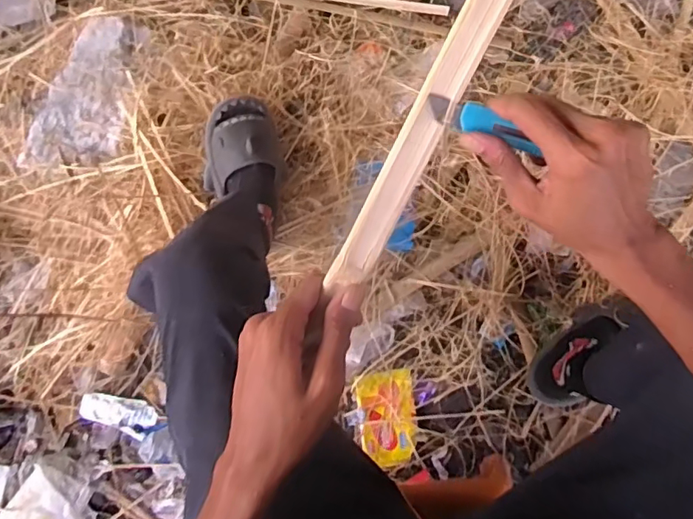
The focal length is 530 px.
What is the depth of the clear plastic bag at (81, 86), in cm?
104.8
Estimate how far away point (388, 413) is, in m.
0.911
